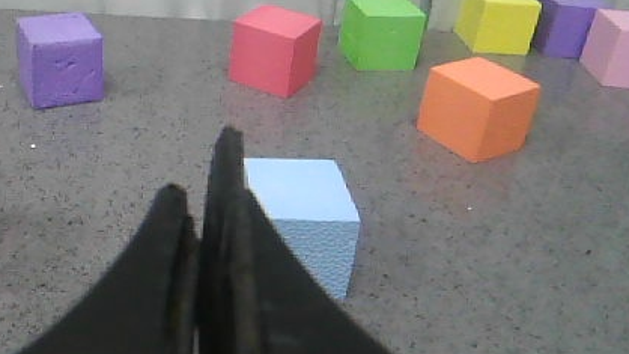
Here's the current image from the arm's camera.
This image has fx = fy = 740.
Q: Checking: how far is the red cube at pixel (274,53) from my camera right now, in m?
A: Approximately 0.651m.
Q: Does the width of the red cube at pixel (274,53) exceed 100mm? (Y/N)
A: N
